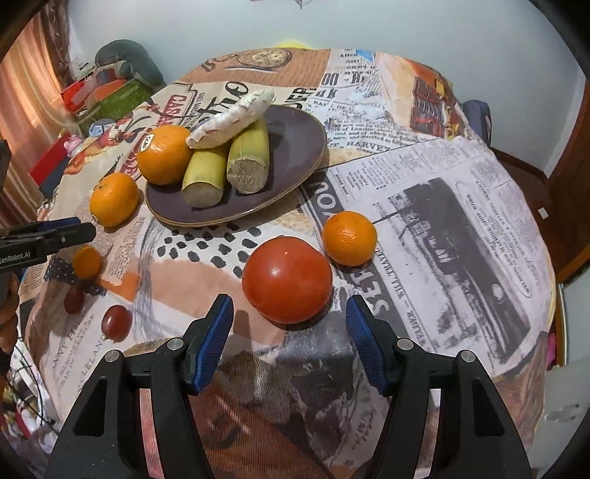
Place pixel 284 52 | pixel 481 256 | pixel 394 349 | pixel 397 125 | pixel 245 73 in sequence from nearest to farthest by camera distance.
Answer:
pixel 394 349, pixel 481 256, pixel 397 125, pixel 245 73, pixel 284 52

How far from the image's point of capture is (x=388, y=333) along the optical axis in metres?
0.081

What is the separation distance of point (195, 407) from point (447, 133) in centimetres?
39.3

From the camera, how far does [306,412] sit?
102 millimetres

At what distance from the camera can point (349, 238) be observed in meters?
0.137

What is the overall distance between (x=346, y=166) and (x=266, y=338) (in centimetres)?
16.6

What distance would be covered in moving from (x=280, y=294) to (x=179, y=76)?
5.368ft

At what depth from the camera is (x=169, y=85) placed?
359 millimetres

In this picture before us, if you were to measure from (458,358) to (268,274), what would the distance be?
95 millimetres

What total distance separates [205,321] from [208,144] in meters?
0.148

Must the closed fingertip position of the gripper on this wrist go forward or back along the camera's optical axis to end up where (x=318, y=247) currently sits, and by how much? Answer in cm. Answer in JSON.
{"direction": "forward", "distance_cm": 3.3}

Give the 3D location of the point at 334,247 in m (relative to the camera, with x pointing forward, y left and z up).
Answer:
(0.142, -0.029, -0.002)

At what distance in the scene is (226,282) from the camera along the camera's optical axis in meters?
0.149

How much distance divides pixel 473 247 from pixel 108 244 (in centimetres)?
34.5

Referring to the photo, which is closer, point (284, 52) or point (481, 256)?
point (481, 256)

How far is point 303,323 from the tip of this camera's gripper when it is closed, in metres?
0.015

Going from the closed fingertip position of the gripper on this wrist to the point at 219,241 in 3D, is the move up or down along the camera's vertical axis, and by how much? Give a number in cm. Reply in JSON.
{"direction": "up", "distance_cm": 3.9}

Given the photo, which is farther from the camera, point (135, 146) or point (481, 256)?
point (135, 146)

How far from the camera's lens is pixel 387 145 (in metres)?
0.214

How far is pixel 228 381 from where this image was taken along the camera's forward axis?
0.369 feet

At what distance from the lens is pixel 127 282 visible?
15.4 centimetres

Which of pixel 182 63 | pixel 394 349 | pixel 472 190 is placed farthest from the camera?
pixel 182 63

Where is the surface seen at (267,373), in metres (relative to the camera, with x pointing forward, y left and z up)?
(0.117, 0.012, -0.075)

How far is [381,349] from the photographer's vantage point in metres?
0.072

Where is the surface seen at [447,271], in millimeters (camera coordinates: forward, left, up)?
(139, -118, -20)

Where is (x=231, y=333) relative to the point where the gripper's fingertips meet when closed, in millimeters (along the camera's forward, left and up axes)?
(0, 36, -18)

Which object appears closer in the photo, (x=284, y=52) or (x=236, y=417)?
(x=236, y=417)
